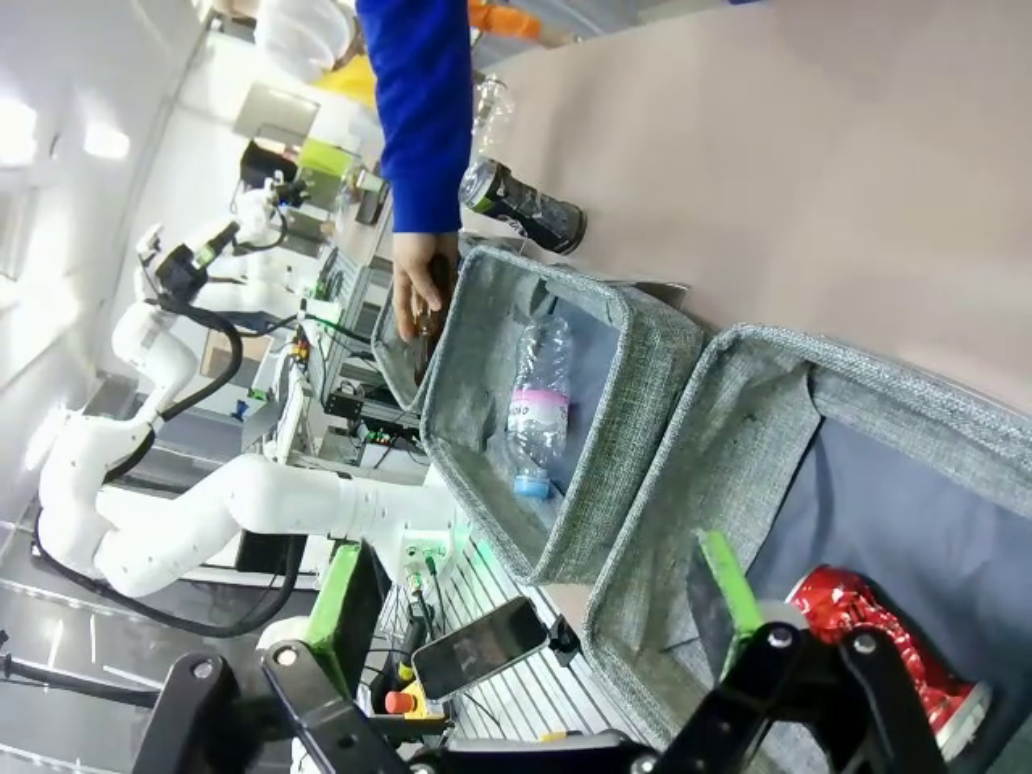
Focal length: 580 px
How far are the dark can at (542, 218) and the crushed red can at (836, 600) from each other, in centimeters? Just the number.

46.7

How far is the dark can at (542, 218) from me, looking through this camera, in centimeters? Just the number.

58.9

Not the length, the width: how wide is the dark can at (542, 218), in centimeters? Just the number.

4.6

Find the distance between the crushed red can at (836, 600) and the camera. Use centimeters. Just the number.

24.4

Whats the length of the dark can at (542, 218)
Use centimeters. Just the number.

14.1

